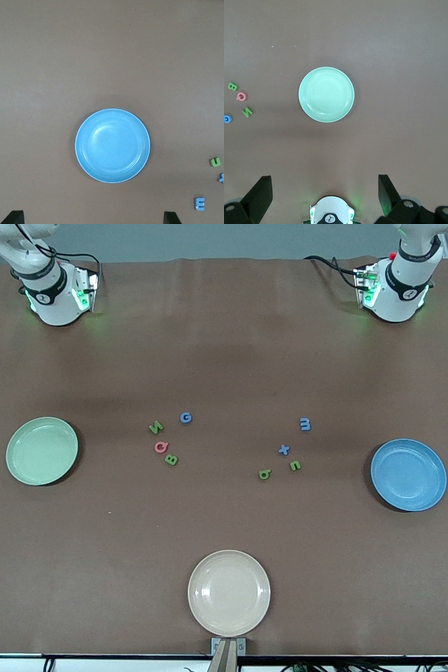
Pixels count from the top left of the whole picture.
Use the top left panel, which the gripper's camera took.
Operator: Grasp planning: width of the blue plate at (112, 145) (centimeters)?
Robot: around 20.2 cm
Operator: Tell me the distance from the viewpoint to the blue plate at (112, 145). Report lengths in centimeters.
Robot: around 64.8 cm
